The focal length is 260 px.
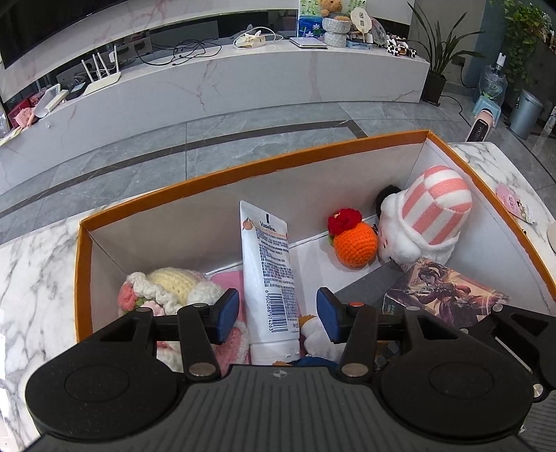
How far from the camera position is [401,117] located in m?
1.23

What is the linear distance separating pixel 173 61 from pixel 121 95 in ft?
0.87

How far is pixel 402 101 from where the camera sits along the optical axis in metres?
1.36

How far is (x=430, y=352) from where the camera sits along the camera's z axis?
0.202 ft

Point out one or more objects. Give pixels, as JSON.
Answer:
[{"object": "orange-rimmed white box", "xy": [243, 167]}, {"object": "picture box", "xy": [441, 296]}, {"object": "pink-striped plush", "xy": [431, 218]}, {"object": "white Vaseline tube", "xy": [269, 278]}]

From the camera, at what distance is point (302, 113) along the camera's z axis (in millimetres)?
1145

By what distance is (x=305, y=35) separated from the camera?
1113mm

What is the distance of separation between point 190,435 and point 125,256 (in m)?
0.17

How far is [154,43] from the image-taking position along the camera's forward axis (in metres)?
0.89

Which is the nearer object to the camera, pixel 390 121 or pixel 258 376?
pixel 258 376

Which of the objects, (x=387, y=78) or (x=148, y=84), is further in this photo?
(x=387, y=78)

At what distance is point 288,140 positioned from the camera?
1.02 m

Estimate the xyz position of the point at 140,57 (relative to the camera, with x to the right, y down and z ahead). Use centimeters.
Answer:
(-65.8, -85.0, 90.3)

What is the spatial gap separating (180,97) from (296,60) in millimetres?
582

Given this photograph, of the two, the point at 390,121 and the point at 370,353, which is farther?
the point at 390,121

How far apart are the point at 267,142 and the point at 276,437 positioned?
1.04 m

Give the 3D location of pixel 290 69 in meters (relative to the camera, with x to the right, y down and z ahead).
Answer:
(0.058, -0.814, 1.097)

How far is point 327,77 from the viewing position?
119.1 centimetres
